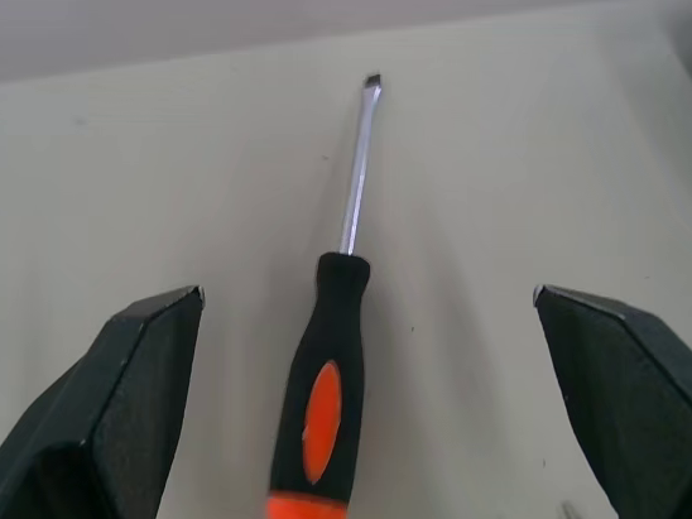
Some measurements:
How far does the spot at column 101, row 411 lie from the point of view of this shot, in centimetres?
Roughly 5.9 cm from the viewpoint.

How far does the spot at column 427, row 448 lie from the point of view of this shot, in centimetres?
Roughly 14.3 cm from the viewpoint.

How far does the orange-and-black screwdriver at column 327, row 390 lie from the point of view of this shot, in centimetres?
Roughly 13.4 cm from the viewpoint.

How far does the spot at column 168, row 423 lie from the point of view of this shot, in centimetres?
Roughly 7.8 cm from the viewpoint.

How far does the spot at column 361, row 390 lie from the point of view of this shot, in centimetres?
Roughly 13.9 cm from the viewpoint.

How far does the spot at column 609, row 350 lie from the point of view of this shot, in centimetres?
Roughly 7.9 cm from the viewpoint.

